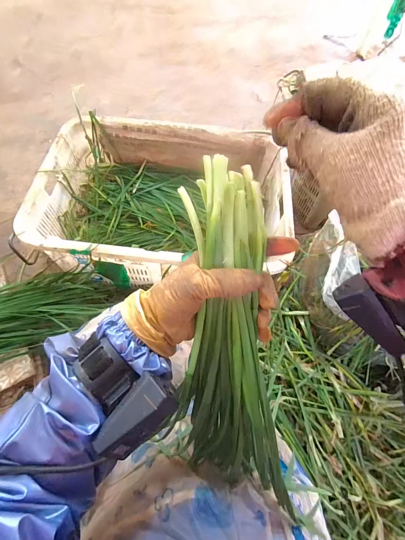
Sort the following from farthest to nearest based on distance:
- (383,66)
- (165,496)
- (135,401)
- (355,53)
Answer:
(355,53) → (383,66) → (165,496) → (135,401)

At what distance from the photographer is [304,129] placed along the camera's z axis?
0.20m

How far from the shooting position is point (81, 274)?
2.404 ft

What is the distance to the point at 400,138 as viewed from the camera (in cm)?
17.3

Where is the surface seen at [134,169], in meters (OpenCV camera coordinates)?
(-0.232, -0.341, 0.941)

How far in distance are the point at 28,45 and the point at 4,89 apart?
402 mm

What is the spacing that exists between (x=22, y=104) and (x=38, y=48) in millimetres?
452

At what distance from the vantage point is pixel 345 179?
185 mm

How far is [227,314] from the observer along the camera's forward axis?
0.25 m

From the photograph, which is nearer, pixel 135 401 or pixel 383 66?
pixel 135 401

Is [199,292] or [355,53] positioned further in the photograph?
[355,53]

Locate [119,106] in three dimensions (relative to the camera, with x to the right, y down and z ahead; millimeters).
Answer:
(-435, -857, 1446)

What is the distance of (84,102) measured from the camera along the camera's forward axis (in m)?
1.44

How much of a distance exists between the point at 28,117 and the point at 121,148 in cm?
80.6

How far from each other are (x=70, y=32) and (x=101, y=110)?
706 millimetres

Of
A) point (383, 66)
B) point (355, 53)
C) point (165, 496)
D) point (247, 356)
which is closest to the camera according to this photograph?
point (247, 356)

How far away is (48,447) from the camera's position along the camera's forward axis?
0.22 meters

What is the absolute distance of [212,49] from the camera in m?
1.60

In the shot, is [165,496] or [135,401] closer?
[135,401]

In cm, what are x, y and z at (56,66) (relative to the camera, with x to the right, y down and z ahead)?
(-79.1, -110.3, 150.3)

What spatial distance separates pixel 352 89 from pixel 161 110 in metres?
1.51

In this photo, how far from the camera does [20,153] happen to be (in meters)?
1.25

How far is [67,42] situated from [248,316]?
2084 mm
